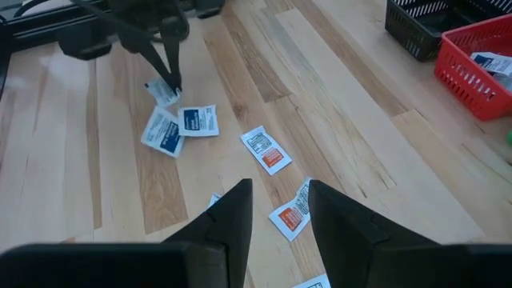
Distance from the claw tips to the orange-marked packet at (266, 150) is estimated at 20 centimetres.
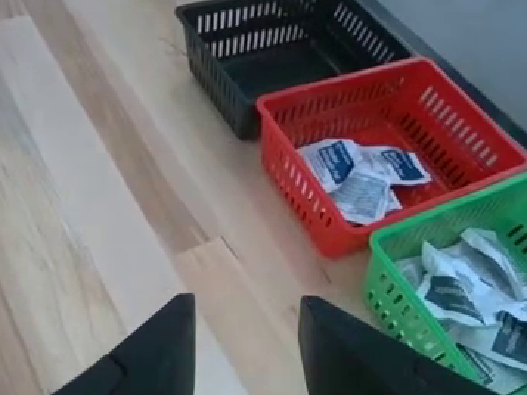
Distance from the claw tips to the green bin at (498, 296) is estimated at 25 centimetres.
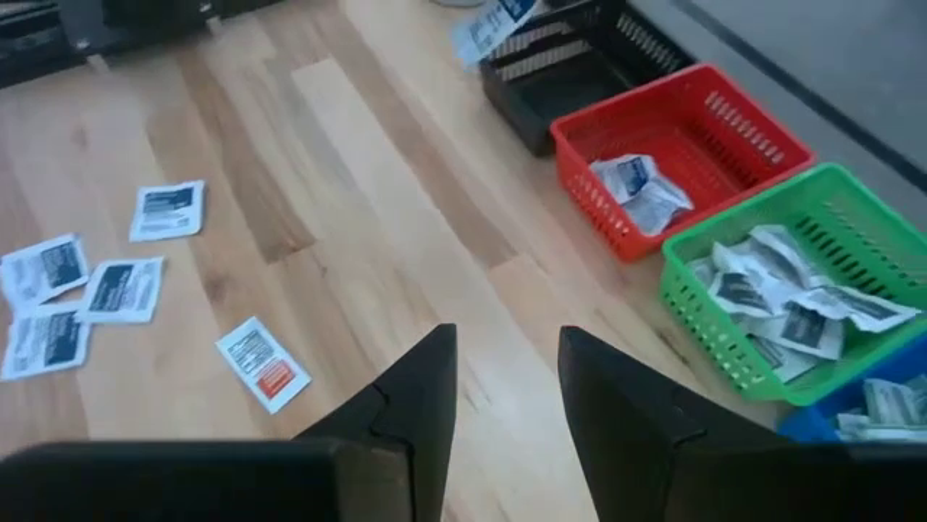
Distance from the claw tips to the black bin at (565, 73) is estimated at 39 centimetres.
